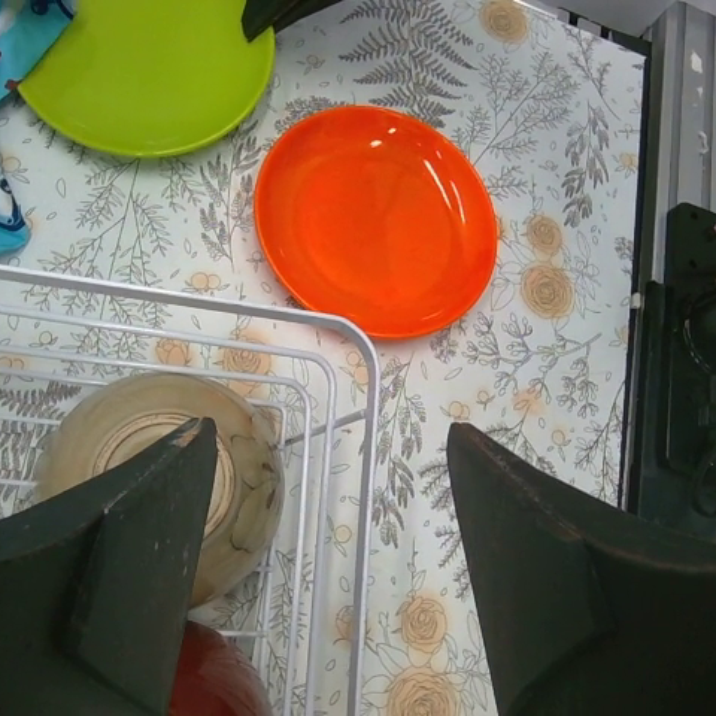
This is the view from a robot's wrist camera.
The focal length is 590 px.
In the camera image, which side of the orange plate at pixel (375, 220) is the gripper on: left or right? left
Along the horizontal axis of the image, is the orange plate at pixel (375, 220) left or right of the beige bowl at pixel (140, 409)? right
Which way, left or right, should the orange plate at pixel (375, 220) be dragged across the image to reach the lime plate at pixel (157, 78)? left
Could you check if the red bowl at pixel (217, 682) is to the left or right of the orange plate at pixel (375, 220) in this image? left
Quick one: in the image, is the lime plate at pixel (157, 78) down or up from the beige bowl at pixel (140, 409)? up
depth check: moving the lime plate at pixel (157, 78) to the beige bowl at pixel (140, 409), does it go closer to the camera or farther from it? closer
